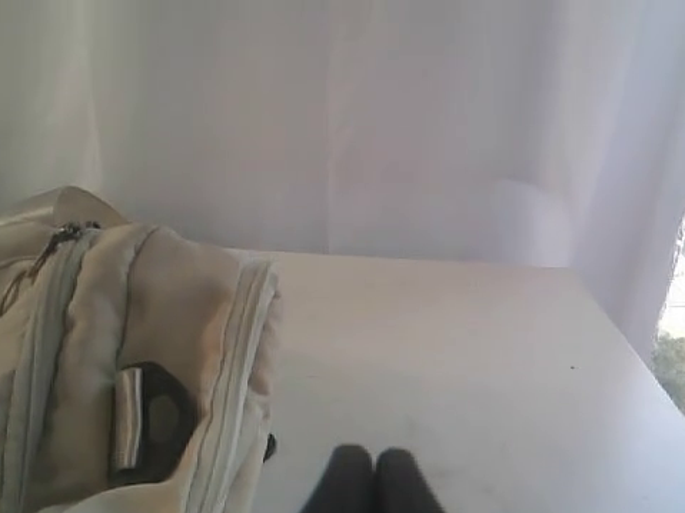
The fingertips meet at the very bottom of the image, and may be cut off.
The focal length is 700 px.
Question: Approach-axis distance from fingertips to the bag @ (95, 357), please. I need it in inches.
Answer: around 5.8 inches

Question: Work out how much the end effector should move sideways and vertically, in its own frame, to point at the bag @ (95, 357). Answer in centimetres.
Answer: left 10.5 centimetres, down 3.9 centimetres

